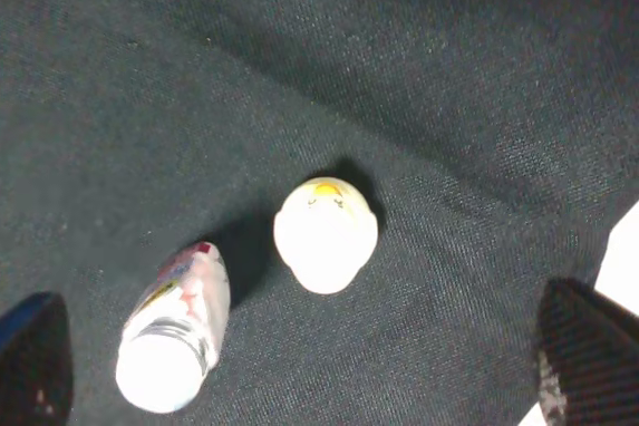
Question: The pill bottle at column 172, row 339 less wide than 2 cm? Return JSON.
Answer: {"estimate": false}

